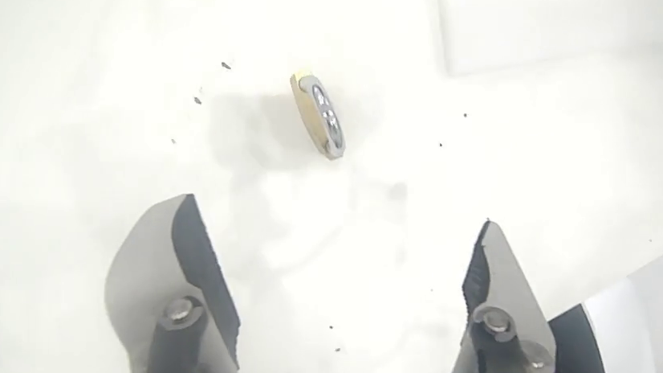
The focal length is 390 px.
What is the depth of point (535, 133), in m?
0.249
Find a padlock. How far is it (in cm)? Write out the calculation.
Location: (317, 116)
Opposite edges: (301, 73), (336, 158)
Apparent size = √((336 − 301)² + (158 − 73)²) = 92 px
Actual size ≈ 4.4 cm
Depth = focal length × actual size / apparent size = 390 × 4.4 / 92 = 18.7 cm
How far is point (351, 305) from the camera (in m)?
0.256
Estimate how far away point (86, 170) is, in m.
0.199
